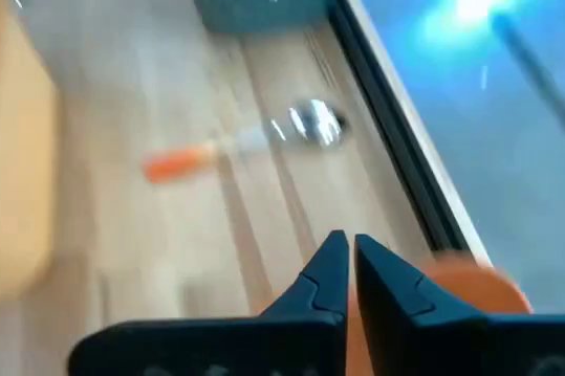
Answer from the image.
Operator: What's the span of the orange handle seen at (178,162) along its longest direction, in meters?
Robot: 0.052 meters
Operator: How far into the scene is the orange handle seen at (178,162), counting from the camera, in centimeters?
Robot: 26.1 centimeters
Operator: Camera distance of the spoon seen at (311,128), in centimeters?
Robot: 29.4 centimeters
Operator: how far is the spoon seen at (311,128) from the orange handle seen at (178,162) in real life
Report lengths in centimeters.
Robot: 11.2 centimeters
